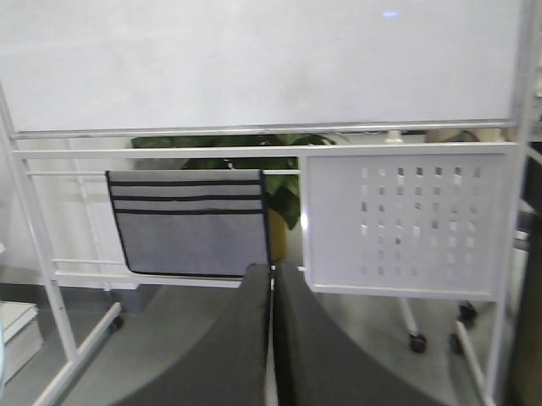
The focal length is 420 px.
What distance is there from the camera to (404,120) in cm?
89.8

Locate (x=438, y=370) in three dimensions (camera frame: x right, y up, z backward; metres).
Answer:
(0.531, -0.565, -1.316)

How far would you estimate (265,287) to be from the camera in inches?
3.90

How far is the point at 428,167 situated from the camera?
36.14 inches

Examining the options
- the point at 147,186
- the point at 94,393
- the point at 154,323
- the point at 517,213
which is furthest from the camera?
the point at 154,323

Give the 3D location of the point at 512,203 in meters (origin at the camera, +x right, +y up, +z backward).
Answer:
(0.522, -0.028, -0.898)

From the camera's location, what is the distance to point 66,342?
4.319ft

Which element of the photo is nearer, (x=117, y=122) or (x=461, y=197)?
(x=461, y=197)

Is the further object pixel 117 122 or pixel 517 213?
pixel 117 122

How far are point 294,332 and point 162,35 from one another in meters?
0.943

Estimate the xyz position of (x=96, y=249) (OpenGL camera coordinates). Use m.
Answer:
(-0.660, -0.229, -1.607)

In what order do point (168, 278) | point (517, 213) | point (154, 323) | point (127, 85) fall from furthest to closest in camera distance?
point (154, 323) > point (168, 278) > point (127, 85) > point (517, 213)

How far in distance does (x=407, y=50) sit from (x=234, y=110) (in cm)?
38.7

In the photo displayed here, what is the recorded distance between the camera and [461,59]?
0.838 metres

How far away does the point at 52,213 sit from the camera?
158.4 cm

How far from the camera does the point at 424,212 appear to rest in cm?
95.8

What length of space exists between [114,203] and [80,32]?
414 mm

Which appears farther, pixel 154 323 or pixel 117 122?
pixel 154 323

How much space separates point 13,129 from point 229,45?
2.008 feet

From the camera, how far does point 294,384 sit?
0.210 ft

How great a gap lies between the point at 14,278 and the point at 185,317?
741 millimetres

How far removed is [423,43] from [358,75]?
13.7 centimetres

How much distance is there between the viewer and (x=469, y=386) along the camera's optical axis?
49.12 inches
